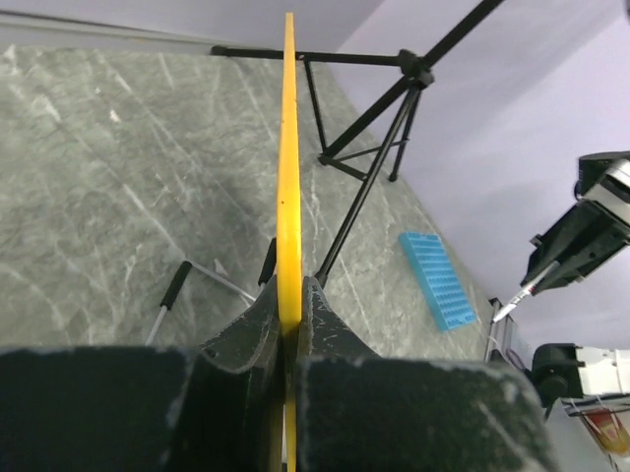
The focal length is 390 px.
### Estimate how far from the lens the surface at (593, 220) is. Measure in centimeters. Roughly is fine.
45

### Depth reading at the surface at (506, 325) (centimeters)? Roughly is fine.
90

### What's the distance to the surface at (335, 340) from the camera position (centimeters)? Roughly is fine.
8

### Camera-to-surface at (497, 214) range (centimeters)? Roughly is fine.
86

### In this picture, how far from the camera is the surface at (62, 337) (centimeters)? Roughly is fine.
28

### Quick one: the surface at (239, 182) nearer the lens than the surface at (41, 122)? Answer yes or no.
No.

